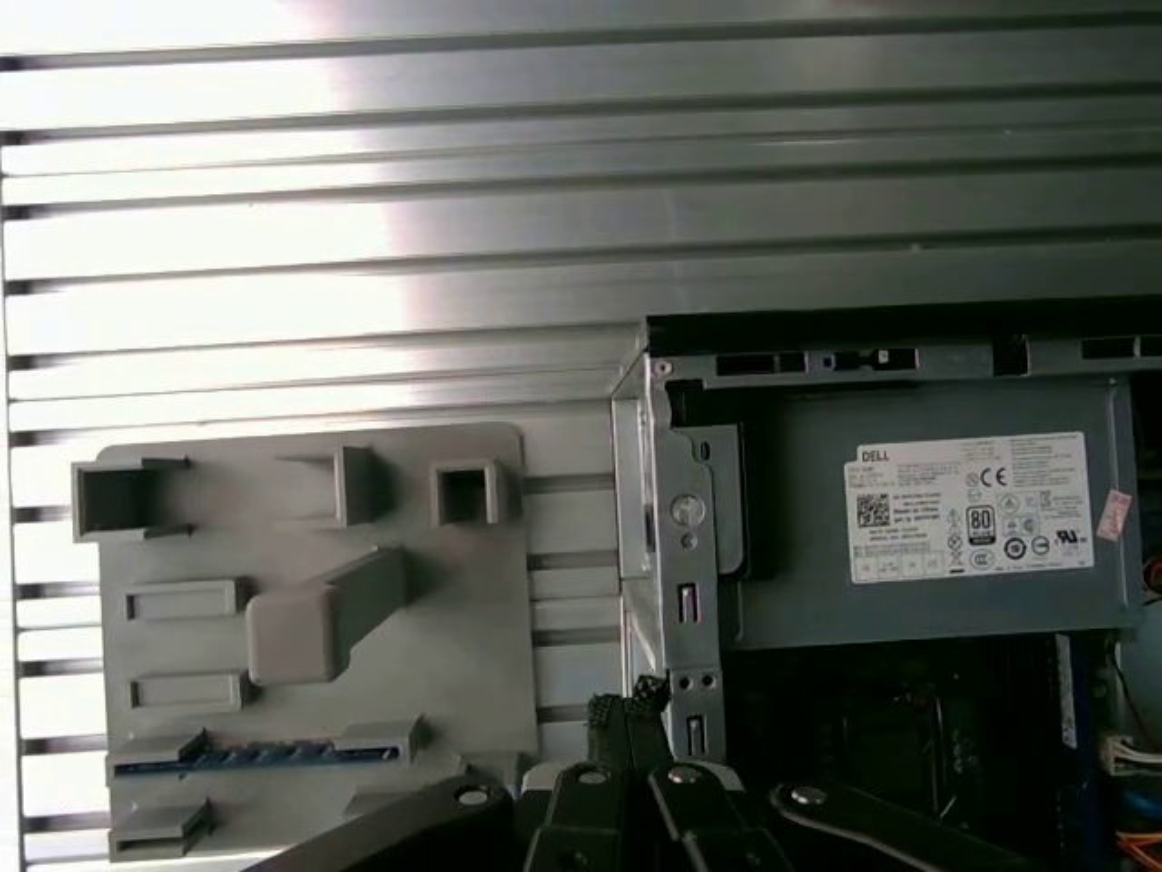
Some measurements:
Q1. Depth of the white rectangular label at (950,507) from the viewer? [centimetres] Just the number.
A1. 22.2

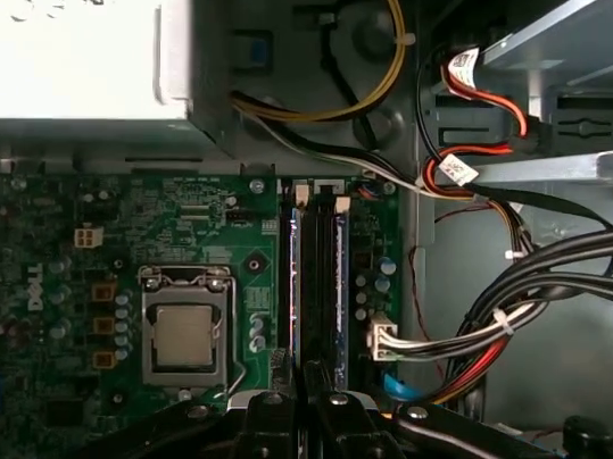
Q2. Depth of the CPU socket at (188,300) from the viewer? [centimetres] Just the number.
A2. 24.4

